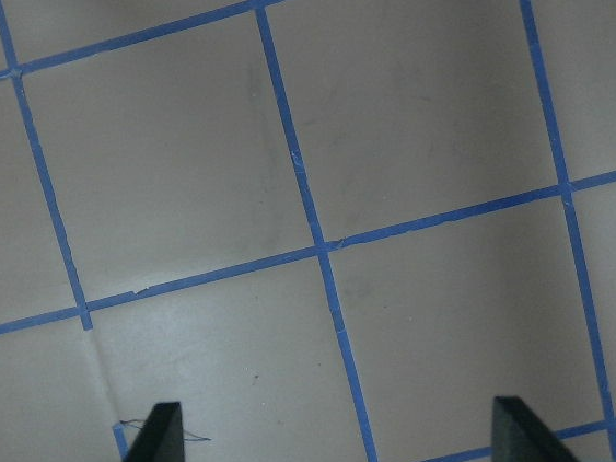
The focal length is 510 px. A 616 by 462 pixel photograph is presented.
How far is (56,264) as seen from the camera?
1.637 ft

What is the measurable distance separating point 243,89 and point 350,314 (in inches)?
9.45

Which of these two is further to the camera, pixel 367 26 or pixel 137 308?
pixel 137 308

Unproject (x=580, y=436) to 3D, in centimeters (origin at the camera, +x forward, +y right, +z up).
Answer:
(50.9, 27.0, -20.3)

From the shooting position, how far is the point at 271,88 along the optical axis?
1.568ft

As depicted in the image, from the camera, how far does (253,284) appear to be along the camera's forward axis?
49.8 cm

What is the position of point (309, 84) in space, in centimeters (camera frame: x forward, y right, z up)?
(47.7, 0.1, 13.7)

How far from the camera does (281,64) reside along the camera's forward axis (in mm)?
476

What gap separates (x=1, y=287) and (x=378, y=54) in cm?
43.3

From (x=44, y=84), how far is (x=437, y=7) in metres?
0.38

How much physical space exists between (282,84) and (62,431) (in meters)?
0.41

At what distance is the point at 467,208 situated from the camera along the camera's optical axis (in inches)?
19.20

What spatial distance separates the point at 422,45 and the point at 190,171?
0.25 metres

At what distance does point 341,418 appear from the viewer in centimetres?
51.2

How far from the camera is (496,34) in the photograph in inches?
18.51

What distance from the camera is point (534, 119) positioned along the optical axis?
18.81 inches

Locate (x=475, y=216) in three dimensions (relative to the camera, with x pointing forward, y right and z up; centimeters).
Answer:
(48.8, 15.9, 1.4)

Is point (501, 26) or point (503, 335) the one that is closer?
point (501, 26)

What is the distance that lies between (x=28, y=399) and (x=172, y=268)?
204 millimetres

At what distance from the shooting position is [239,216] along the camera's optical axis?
49.1 centimetres
